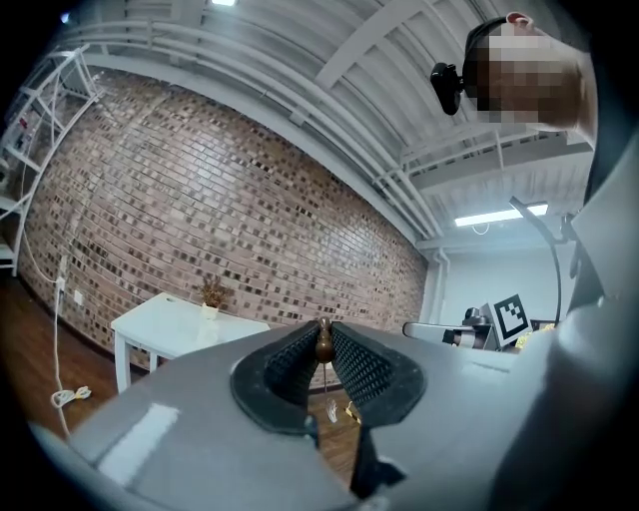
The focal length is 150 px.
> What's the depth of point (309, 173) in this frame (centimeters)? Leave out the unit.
137.8
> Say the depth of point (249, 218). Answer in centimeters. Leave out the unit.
107.2
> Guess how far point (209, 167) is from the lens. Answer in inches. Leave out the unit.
35.2
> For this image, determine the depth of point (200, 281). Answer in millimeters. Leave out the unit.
866
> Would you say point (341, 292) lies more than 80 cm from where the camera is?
yes
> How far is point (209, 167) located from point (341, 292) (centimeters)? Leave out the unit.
164.2
